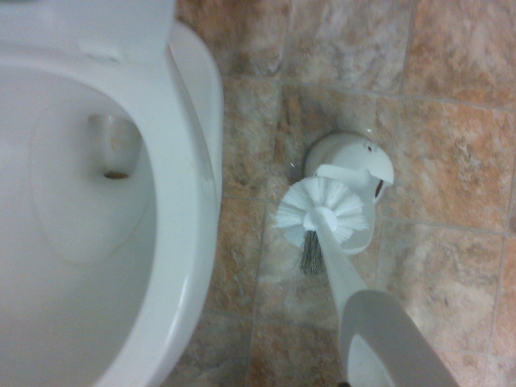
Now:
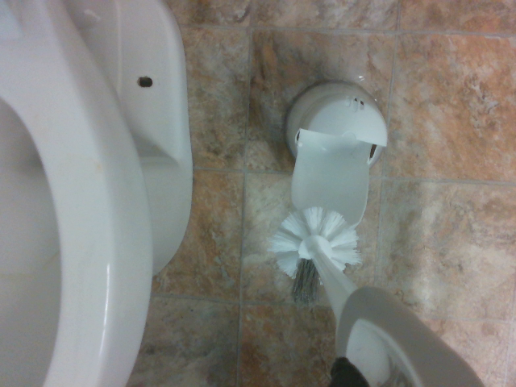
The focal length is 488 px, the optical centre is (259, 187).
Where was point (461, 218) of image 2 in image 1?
[448, 257]
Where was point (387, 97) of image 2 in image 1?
[390, 149]
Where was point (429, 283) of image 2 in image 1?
[419, 313]
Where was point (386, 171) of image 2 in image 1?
[387, 211]
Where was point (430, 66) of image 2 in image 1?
[427, 127]
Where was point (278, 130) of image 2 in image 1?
[297, 168]
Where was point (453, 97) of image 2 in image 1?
[444, 154]
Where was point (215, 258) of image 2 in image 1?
[233, 276]
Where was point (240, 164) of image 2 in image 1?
[263, 195]
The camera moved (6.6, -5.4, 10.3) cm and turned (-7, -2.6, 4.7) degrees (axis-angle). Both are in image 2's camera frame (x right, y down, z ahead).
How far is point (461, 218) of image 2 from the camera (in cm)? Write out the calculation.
Same point in image 1: (448, 257)
Lens distortion: small
Without the rotation = (448, 257) rotated by (7, 2.6, -4.7) degrees = (475, 181)
Disparity in y = 181 - 218 = -37 px
Pixels from centre = 181 - 187 = -6 px
Depth = (focal length × move down - pixels from centre × move ahead) / disparity = (488 × (-5.4) - (-6) × 10.3) / (-37) = (-2635.2 - (-61.8)) / (-37) = -2573.4 / (-37) = 69.6 cm
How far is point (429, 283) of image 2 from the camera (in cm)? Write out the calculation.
Same point in image 1: (419, 313)
Lens distortion: small
Without the rotation = (419, 313) rotated by (7, 2.6, -4.7) degrees = (447, 238)
Disparity in y = 238 - 283 = -45 px
Pixels from centre = 238 - 187 = 51 px
Depth = (focal length × move down - pixels from centre × move ahead) / disparity = (488 × (-5.4) - 51 × 10.3) / (-45) = (-2635.2 - 525.3) / (-45) = -3160.5 / (-45) = 70.2 cm
